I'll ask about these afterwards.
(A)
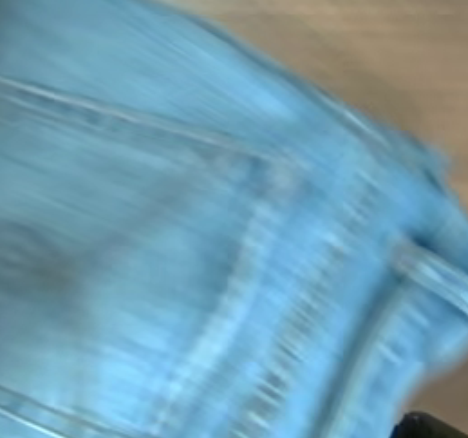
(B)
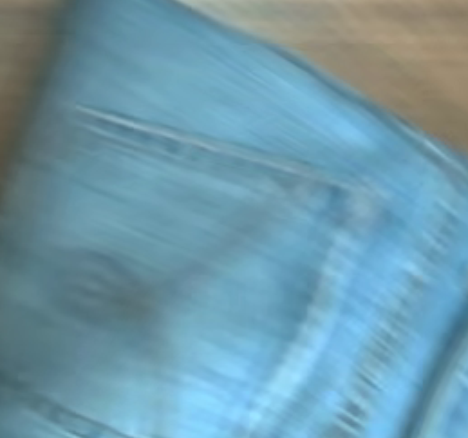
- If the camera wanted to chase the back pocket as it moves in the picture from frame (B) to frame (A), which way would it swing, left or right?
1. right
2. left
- 2. left
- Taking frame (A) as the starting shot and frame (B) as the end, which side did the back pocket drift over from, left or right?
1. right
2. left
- 2. left
